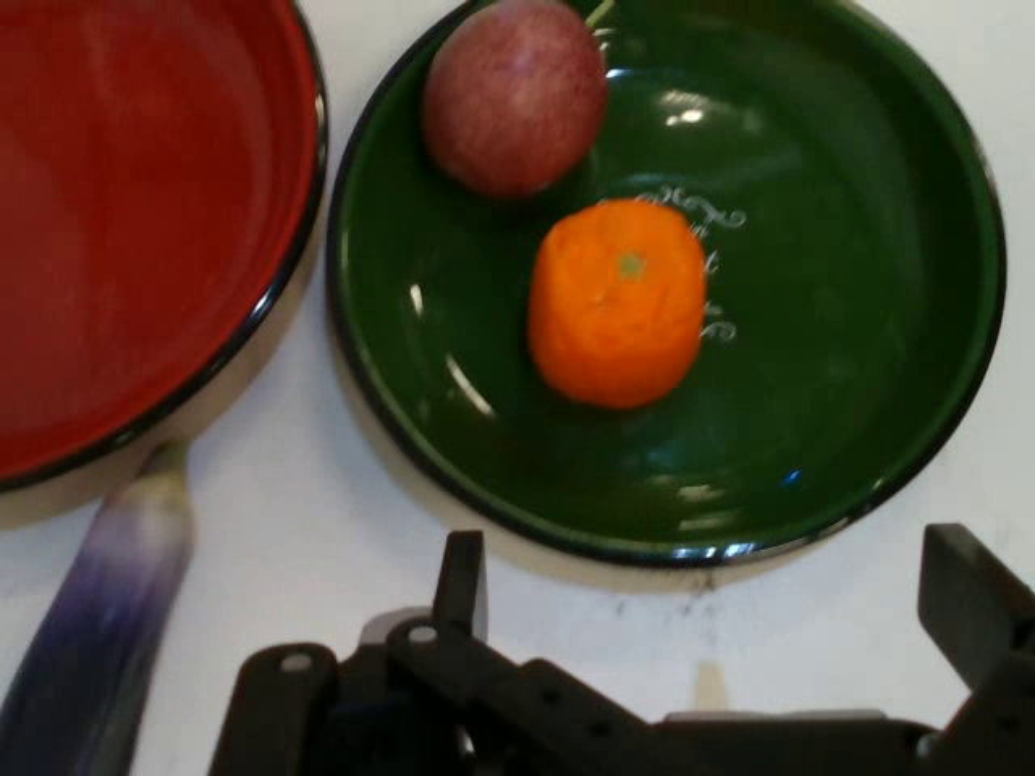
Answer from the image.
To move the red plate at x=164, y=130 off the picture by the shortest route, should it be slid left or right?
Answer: left
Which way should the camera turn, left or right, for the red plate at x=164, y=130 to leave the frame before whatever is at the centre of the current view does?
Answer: right
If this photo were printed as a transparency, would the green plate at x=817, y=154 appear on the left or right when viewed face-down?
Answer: left
